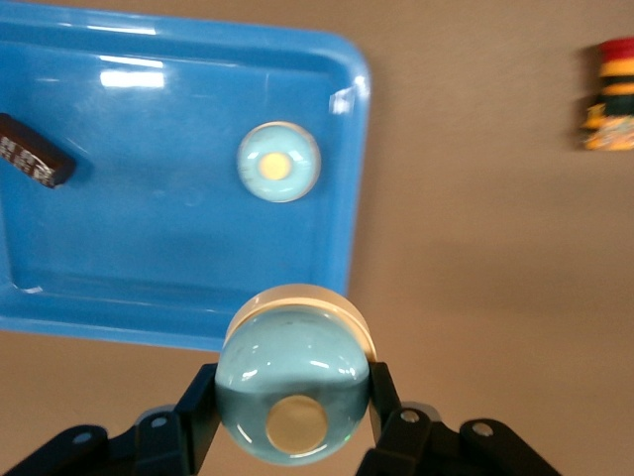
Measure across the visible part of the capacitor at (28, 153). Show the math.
True span ~ 3.1 cm
Edges: (19, 168), (41, 136)
Span in the image = sqrt((41 - 19)**2 + (168 - 136)**2) = 39 px
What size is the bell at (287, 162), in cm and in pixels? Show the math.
True span ~ 6.2 cm
Edges: (238, 162), (320, 162)
Span in the image = 320 - 238 = 82 px
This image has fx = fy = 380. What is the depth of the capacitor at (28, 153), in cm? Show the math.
Distance = focal length * true span / span in the image = 380 * 3.1 / 39 = 30.2 cm
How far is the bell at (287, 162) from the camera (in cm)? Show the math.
Distance = focal length * true span / span in the image = 380 * 6.2 / 82 = 28.7 cm
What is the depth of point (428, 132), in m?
0.31
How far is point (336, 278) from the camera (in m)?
0.31
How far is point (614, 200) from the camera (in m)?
0.32
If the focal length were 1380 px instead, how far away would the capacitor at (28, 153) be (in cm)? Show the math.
Distance = focal length * true span / span in the image = 1380 * 3.1 / 39 = 109.7 cm
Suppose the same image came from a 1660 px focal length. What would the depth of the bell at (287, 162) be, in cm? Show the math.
Distance = focal length * true span / span in the image = 1660 * 6.2 / 82 = 125.5 cm
